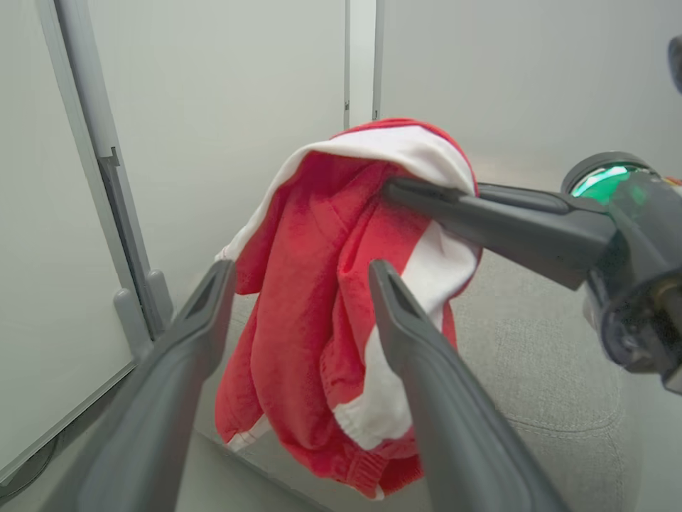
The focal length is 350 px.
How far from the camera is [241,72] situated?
0.833m

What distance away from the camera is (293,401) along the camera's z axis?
165 mm

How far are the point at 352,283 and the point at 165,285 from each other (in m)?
0.728

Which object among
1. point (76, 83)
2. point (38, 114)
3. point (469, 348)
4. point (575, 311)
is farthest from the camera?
point (76, 83)

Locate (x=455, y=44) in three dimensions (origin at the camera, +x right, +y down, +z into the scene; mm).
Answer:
(384, -712, 1165)

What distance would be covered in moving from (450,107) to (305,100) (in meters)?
0.525

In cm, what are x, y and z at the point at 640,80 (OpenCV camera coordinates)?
(84.2, -49.4, 98.5)

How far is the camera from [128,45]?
21.91 inches

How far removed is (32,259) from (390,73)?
4.156 feet

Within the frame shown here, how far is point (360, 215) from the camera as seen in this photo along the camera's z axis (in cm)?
14.6

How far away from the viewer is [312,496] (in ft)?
1.470

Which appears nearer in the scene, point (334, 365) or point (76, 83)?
point (334, 365)

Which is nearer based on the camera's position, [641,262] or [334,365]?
[641,262]

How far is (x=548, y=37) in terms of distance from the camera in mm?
1041

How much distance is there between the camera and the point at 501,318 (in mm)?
390

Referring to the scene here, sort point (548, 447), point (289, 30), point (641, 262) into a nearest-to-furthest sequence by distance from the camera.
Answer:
point (641, 262) < point (548, 447) < point (289, 30)

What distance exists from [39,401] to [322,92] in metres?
1.156

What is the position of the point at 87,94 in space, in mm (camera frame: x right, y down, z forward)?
(-415, -265, 521)

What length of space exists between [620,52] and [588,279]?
4.086 ft

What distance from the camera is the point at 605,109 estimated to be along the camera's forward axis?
105.3cm

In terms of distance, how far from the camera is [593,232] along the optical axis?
0.398 ft

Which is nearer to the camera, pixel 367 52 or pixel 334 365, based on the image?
pixel 334 365

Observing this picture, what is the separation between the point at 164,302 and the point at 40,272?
27.3 centimetres
